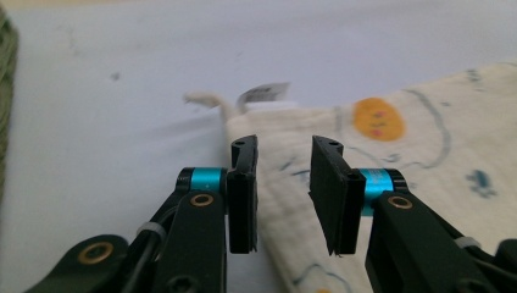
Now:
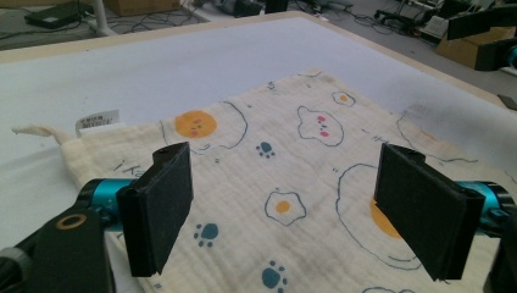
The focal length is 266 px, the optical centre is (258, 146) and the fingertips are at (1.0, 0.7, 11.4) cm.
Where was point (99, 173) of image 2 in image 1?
[265, 170]
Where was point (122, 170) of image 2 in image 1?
[291, 172]
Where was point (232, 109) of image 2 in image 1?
[421, 104]
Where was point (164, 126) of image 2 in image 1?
[340, 115]
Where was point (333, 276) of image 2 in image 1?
out of view
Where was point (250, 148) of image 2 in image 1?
[457, 175]
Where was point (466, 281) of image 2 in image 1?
out of view
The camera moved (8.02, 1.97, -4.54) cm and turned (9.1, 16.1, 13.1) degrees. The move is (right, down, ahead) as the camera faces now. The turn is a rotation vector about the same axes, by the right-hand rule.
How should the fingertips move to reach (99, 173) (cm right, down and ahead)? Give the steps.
In image 1: (265, 170)
Lens distortion: small
Corrected for the turn = (265, 170) rotated by (-9.1, -16.1, -13.1) degrees = (199, 221)
Disparity in x = 199 - 99 = 100 px
Pixels from centre = 199 - 258 = -59 px
Depth = (focal length * move right - pixels from centre * move ahead) / disparity = (266 * 8.02 - (-59) * (-4.54)) / 100 = (2133.32 - 267.86) / 100 = 1865.46 / 100 = 18.7 cm
Right of the camera = (x - centre x) * depth / focal length = (99 - 258) * 18.7 / 266 = -11.2 cm
Down from the camera = (y - centre y) * depth / focal length = (173 - 146) * 18.7 / 266 = 1.9 cm
Offset = (right, down, depth) - fingertips = (-11.2, 1.9, 18.7) - (1.0, 0.7, 11.4) = (-12.2, 1.2, 7.3) cm
Between the fingers? no
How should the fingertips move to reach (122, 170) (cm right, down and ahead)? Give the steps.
In image 1: (291, 172)
Lens distortion: small
Corrected for the turn = (291, 172) rotated by (-9.1, -16.1, -13.1) degrees = (226, 216)
Disparity in x = 226 - 122 = 104 px
Pixels from centre = 226 - 258 = -32 px
Depth = (focal length * move right - pixels from centre * move ahead) / disparity = (266 * 8.02 - (-32) * (-4.54)) / 104 = (2133.32 - 145.28) / 104 = 1988.04 / 104 = 19.1 cm
Right of the camera = (x - centre x) * depth / focal length = (122 - 258) * 19.1 / 266 = -9.8 cm
Down from the camera = (y - centre y) * depth / focal length = (170 - 146) * 19.1 / 266 = 1.7 cm
Offset = (right, down, depth) - fingertips = (-9.8, 1.7, 19.1) - (1.0, 0.7, 11.4) = (-10.8, 1.0, 7.7) cm
Between the fingers? no
